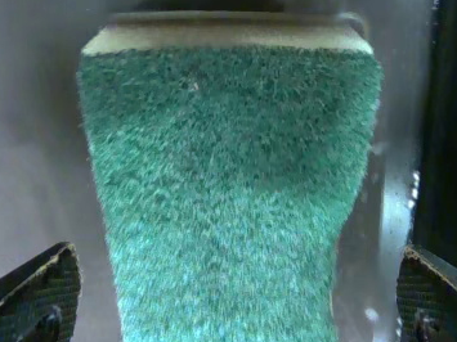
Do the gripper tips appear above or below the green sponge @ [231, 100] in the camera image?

below

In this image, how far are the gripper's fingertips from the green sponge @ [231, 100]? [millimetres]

41 mm

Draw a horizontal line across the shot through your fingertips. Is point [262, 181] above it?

yes

